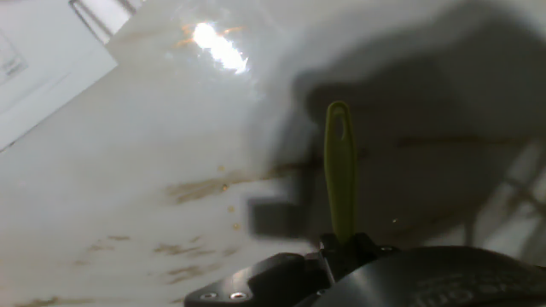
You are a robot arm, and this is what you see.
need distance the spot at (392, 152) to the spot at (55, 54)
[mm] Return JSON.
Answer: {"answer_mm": 213}
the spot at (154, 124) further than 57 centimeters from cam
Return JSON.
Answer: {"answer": false}
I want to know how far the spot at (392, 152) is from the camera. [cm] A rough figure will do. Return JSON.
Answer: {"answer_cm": 25}
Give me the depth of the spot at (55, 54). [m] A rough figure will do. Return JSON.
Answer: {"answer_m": 0.22}
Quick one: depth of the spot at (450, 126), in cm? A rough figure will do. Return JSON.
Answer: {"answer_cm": 25}
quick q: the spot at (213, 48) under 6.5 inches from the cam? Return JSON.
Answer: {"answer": false}
